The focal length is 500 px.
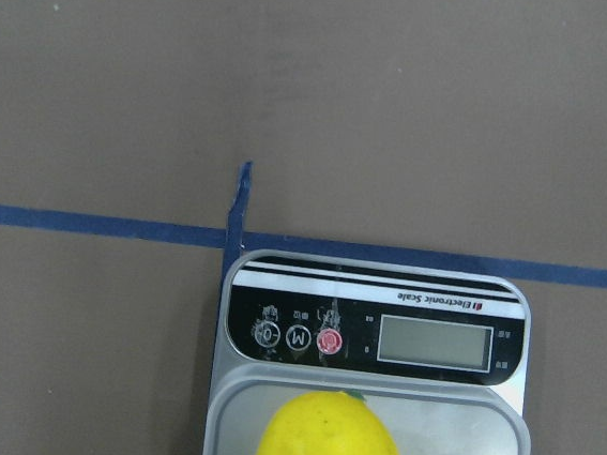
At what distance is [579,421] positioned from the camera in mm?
242

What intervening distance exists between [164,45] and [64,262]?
0.377 ft

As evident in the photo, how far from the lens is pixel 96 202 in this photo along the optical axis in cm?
24.0

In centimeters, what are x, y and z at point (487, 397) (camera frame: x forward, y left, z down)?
(21.1, -7.9, 7.3)

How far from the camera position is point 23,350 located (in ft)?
0.78

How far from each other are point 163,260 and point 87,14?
0.408ft

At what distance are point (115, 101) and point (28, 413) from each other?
155mm

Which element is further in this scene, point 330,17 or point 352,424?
point 330,17

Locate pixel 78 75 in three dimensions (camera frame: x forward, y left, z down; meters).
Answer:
(0.240, 0.108, -0.073)

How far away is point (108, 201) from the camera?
240 mm

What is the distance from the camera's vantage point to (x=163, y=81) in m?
0.24

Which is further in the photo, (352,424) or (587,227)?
(587,227)

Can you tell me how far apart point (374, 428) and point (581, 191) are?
15.8 cm

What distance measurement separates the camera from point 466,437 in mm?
209

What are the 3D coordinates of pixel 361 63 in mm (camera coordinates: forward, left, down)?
(243, -28, -80)

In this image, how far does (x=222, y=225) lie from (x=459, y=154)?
12.1cm

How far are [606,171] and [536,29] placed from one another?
79 mm

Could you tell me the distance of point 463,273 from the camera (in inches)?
8.73

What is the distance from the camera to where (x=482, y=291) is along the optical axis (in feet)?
0.72

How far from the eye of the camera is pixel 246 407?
0.681ft

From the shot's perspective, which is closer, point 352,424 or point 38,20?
point 352,424
